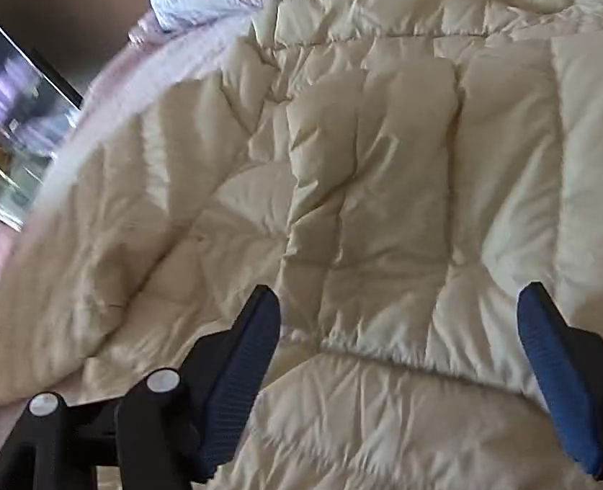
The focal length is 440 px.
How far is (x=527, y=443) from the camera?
0.373ft

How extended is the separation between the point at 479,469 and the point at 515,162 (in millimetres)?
104

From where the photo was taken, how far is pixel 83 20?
2.300ft

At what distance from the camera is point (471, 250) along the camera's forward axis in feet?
0.478

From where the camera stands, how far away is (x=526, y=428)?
4.59 inches

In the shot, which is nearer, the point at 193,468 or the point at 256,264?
the point at 193,468

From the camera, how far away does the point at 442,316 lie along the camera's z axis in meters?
0.143

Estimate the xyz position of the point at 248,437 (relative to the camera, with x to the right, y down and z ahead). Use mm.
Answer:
(-25, 79, 171)

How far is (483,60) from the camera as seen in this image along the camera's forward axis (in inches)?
6.08

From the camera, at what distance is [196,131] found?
26.2cm

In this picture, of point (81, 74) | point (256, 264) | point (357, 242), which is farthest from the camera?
point (81, 74)

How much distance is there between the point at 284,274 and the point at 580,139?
0.118m

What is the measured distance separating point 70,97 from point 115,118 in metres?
0.431

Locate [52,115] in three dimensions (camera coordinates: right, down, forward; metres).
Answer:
(-1.015, -0.452, 1.504)

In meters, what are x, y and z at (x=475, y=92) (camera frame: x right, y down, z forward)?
(0.064, -0.057, 0.149)

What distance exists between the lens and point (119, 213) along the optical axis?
0.251 m

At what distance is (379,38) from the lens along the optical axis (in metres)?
0.226

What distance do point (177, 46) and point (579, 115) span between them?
0.424 metres

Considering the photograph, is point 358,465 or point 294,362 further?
point 294,362

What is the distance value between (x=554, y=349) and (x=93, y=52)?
0.934m

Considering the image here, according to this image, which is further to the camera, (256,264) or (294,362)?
(256,264)

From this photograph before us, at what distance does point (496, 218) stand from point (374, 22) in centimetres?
14.9

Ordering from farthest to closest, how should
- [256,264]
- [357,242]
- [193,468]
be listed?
[256,264] → [357,242] → [193,468]
